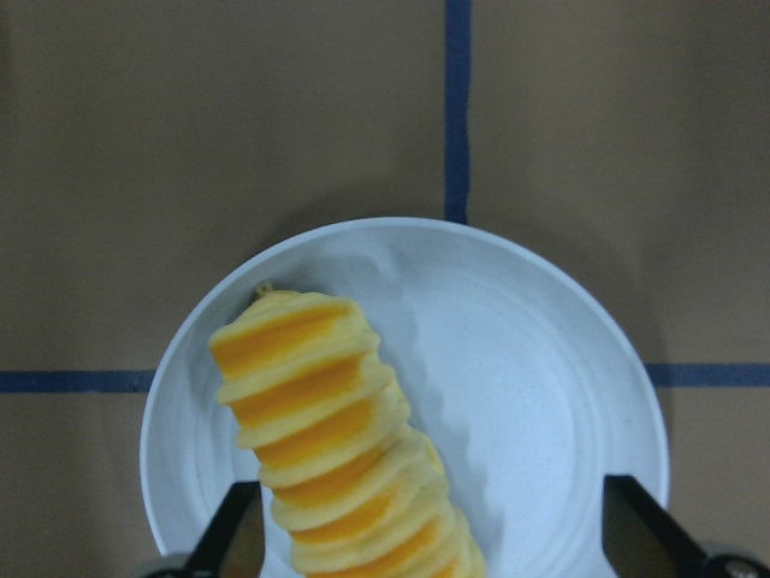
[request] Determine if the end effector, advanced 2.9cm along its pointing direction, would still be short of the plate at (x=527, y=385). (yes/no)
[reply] Yes.
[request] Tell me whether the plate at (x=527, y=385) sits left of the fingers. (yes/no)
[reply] No.
